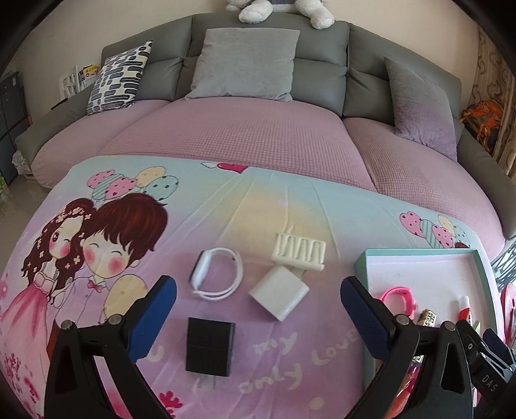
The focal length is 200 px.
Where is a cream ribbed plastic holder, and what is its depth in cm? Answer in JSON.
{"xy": [300, 253], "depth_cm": 17.8}
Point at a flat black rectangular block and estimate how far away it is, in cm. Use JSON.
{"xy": [210, 346], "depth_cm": 13.7}
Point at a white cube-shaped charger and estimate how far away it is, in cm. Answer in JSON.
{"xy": [279, 297], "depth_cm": 16.9}
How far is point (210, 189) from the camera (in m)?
0.29
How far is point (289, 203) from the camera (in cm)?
27.6
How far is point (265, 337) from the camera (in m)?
0.17
